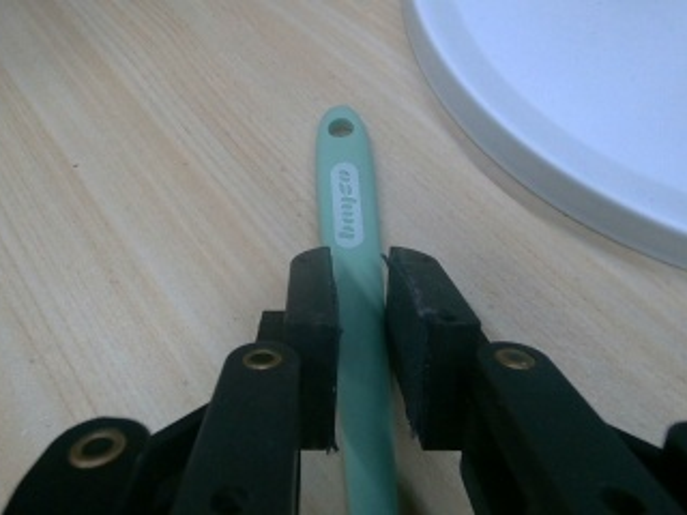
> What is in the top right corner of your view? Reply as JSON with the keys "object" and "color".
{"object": "part of a round, smooth object with a raised rim, like a plate or lid", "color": "white"}
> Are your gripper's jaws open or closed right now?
They are slightly open, with the object's handle between them.
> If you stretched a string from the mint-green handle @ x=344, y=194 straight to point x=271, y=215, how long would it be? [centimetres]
3
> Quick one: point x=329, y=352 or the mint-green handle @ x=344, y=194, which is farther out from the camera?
mint-green handle @ x=344, y=194
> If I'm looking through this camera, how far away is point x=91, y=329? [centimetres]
11
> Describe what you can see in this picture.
Two black gripper jaws sit on either side of a mint-green handle with a hole at its end and a pale label, on a light wood-grain surface with part of a round white object at the upper right.
